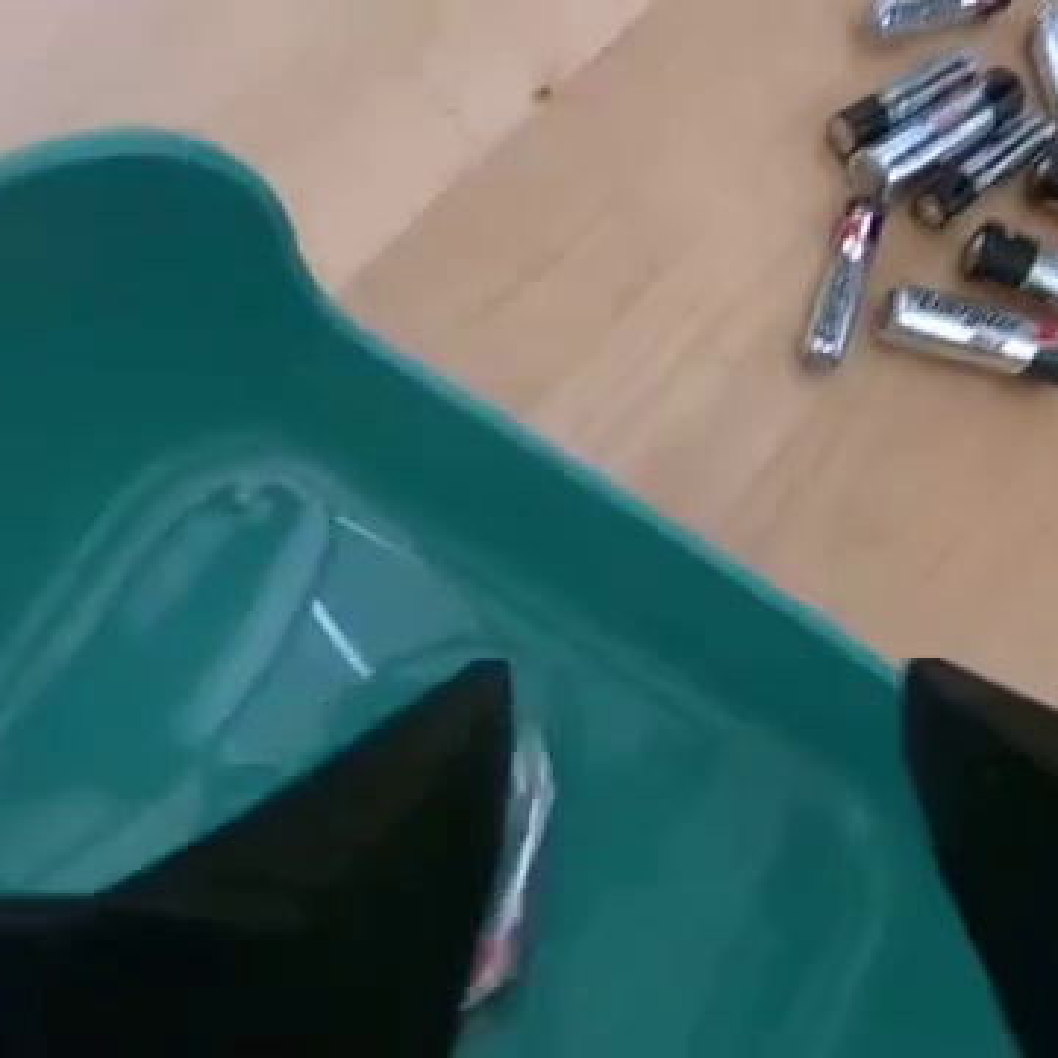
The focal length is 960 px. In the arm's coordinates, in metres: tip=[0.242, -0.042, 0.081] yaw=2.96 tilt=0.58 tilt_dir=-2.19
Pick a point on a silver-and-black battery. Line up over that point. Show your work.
Silver-and-black battery: at (921, 89)
Spot straight below the gripper: (553, 705)
Gap right in the image ≈ 0.089 m
Gap up in the image ≈ 0.148 m
Image right, in the arm's axes = (cos(yaw), sin(yaw)) = (cos(2.96), sin(2.96)) = (-0.984, 0.181)
Image up, in the arm's axes = (-sin(yaw), cos(yaw)) = (-0.181, -0.984)
Move = gap right · image right + gap up · image up = 0.089 · (-0.984, 0.181) + 0.148 · (-0.181, -0.984) = (-0.114, -0.130) m
Target = tip + move = (0.242, -0.042) + (-0.114, -0.130) = (0.128, -0.172) m
Length of the move = √((-0.114)² + (-0.130)²) = 0.173 m
Lined up before the move (within 0.02 m)? 0.173 ≥ 0.02, so no
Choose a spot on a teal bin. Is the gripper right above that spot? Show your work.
Teal bin: at (204, 530)
Spot straight below the gripper: (553, 705)
Gap right in the image ≈ -0.069 m
Gap up in the image ≈ 0.034 m
Image right, in the arm's axes = (cos(yaw), sin(yaw)) = (cos(2.96), sin(2.96)) = (-0.984, 0.181)
Image up, in the arm's axes = (-sin(yaw), cos(yaw)) = (-0.181, -0.984)
Move = gap right · image right + gap up · image up = -0.069 · (-0.984, 0.181) + 0.034 · (-0.181, -0.984) = (0.062, -0.046) m
Target = tip + move = (0.242, -0.042) + (0.062, -0.046) = (0.304, -0.088) m
Length of the move = √(0.062² + (-0.046)²) = 0.077 m
Lined up (within 0.02 m)? 0.077 ≥ 0.02, so no
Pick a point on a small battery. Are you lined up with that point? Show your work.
Small battery: at (1012, 263)
Spot straight below the gripper: (553, 705)
Gap right in the image ≈ 0.110 m
Gap up in the image ≈ 0.106 m
Image right, in the arm's axes = (cos(yaw), sin(yaw)) = (cos(2.96), sin(2.96)) = (-0.984, 0.181)
Image up, in the arm's axes = (-sin(yaw), cos(yaw)) = (-0.181, -0.984)
Move = gap right · image right + gap up · image up = 0.110 · (-0.984, 0.181) + 0.106 · (-0.181, -0.984) = (-0.127, -0.084) m
Target = tip + move = (0.242, -0.042) + (-0.127, -0.084) = (0.115, -0.126) m
Length of the move = √((-0.127)² + (-0.084)²) = 0.152 m
Lined up (within 0.02 m)? 0.152 ≥ 0.02, so no
